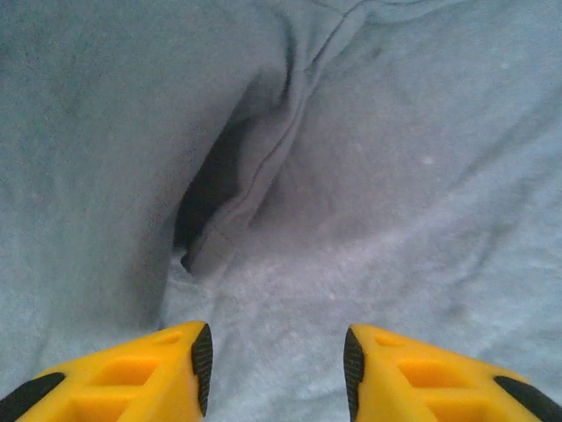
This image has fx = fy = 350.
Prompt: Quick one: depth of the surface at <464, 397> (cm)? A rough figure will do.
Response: ~6 cm

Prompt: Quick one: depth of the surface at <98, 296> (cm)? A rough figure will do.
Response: ~12 cm

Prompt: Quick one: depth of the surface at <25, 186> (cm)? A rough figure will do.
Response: ~12 cm

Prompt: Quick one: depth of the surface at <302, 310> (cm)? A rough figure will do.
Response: ~13 cm

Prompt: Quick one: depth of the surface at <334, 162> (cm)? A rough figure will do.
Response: ~11 cm

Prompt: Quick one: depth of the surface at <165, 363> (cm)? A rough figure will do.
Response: ~7 cm

